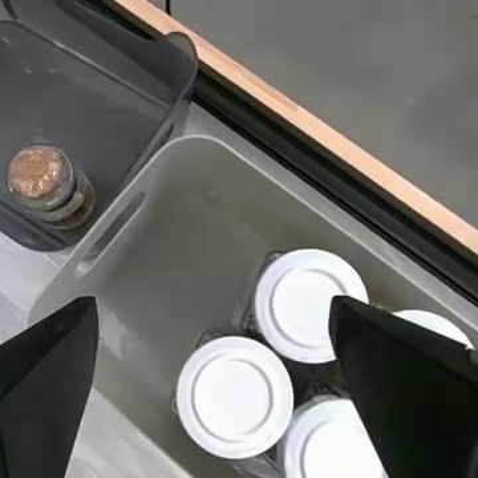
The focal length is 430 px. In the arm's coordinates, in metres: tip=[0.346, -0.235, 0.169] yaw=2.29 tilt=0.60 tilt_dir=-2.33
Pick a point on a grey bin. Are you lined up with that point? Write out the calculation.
Grey bin: at (213, 207)
Where the gripper would land if lowered straight down: (211, 333)
Offset right in the picture ≈ 0.002 m
Offset up in the picture ≈ 0.083 m
Picture right, in the arm's axes = (cos(yaw), sin(yaw)) = (cos(2.29), sin(2.29)) = (-0.659, 0.752)
Picture up, in the arm's axes = (-sin(yaw), cos(yaw)) = (-0.752, -0.659)
Move = offset right · picture right + offset up · picture up = 0.002 · (-0.659, 0.752) + 0.083 · (-0.752, -0.659) = (-0.064, -0.053) m
Target = tip + move = (0.346, -0.235) + (-0.064, -0.053) = (0.282, -0.288) m
Length of the move = √((-0.064)² + (-0.053)²) = 0.083 m
Lined up (within 0.02 m)? 0.083 ≥ 0.02, so no
